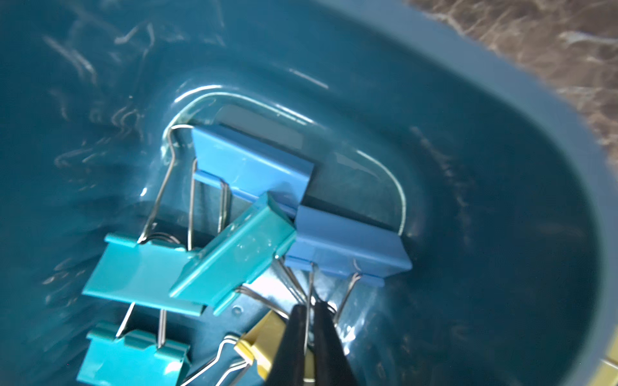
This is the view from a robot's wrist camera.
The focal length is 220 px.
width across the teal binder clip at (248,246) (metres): 0.025
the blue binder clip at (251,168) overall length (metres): 0.049
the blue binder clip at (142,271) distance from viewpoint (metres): 0.101
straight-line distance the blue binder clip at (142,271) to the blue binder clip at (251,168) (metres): 0.070
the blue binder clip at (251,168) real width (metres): 0.026
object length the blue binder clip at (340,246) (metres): 0.050
